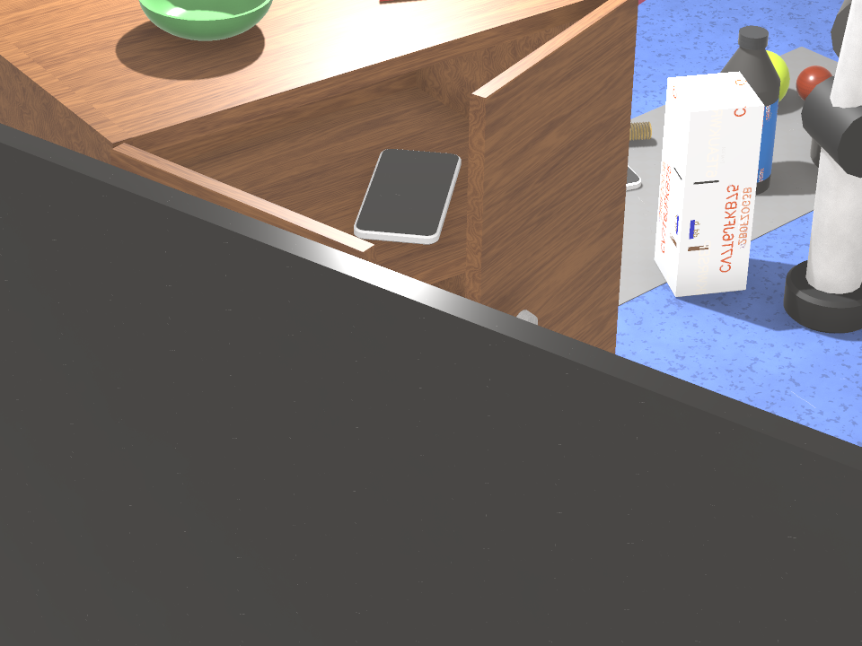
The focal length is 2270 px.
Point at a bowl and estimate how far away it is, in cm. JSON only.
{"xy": [205, 17], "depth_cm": 174.7}
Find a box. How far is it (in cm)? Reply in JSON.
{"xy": [708, 183], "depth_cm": 213.1}
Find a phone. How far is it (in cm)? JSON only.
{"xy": [408, 196], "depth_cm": 190.5}
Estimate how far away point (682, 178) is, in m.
2.13
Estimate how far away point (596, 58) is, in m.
1.78
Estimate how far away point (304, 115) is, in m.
2.03
